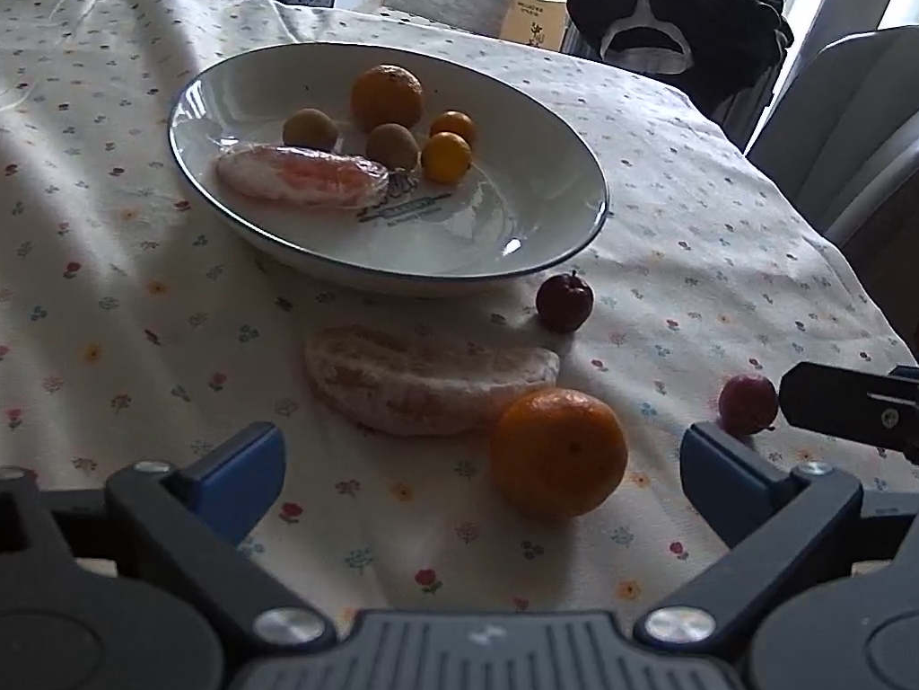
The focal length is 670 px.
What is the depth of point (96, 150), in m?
0.291
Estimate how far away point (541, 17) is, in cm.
235.9
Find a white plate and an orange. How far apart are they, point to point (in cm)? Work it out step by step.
White plate: at (530, 205), depth ≈ 32.6 cm
Orange: at (561, 448), depth ≈ 19.2 cm
Offset in the image plane ≈ 8.5 cm
Depth offset = 32.6 - 19.2 = 13.4 cm
Straight-line distance = √(offset in the image plane² + depth offset²) = √(8.5² + 13.4²) = 15.9 cm
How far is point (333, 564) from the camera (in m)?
0.174
